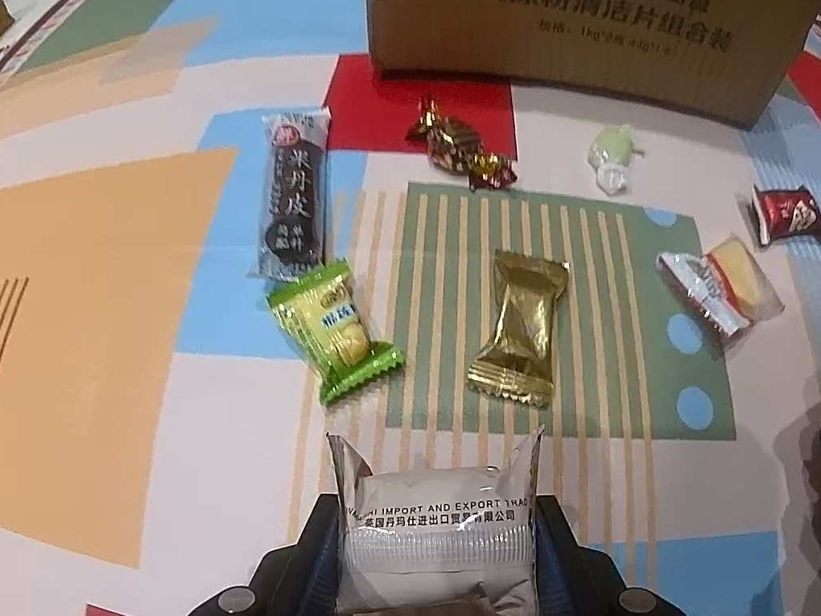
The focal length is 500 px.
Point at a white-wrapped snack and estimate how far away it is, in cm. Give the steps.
Pixel: (426, 538)
Opposite edges: (342, 528), (532, 530)
Apparent span = √((532 − 342)² + (530 − 528)²) = 190 px
Actual span ≈ 4.0 cm
Depth = focal length × actual span / apparent span = 500 × 4.0 / 190 = 10.5 cm
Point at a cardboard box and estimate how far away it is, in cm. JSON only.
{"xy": [672, 10], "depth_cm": 17.0}
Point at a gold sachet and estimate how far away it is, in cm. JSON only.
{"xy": [515, 363], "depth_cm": 16.6}
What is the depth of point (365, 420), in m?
0.17
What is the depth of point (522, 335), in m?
0.17
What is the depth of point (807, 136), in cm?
24.4
